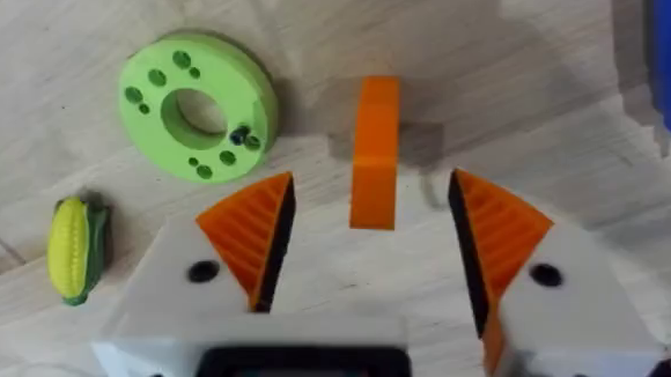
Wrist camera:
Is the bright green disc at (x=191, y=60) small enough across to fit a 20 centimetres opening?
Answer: yep
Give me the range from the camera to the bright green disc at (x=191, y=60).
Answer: 22.2 centimetres
